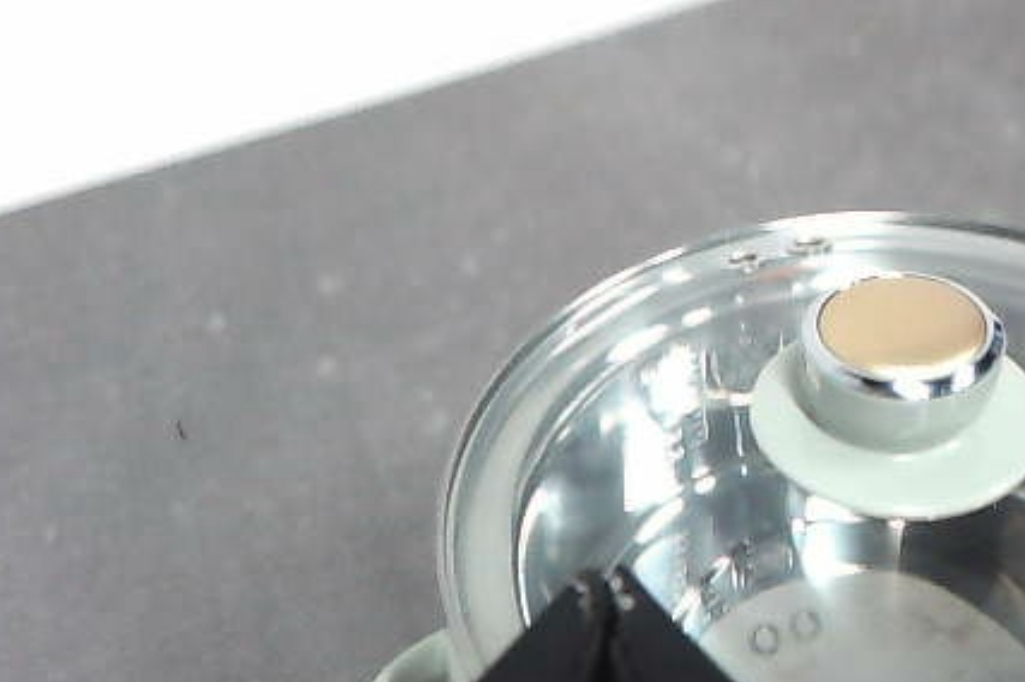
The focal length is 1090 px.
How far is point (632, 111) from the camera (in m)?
0.730
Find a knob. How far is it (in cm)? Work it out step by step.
Pixel: (903, 366)
Endpoints: (774, 465), (1003, 350)
Size in pixels = √((1003 - 774)² + (465 - 350)²) = 256 px
Real size ≈ 5.8 cm
Distance = focal length × real size / size in pixels = 1090 × 5.8 / 256 = 24.7 cm
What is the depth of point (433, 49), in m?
0.764
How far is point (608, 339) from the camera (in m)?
0.360
